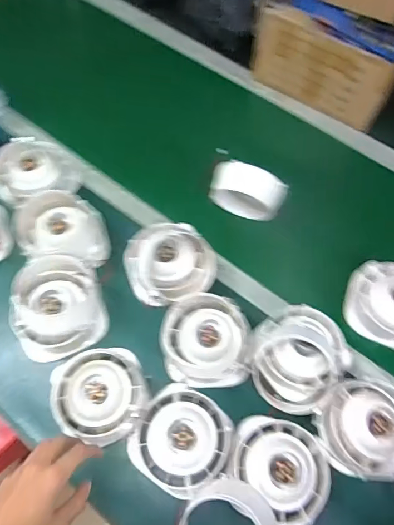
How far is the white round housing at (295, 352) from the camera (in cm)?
66.1
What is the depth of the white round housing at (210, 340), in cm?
65.6
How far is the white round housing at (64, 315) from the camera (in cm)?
68.0
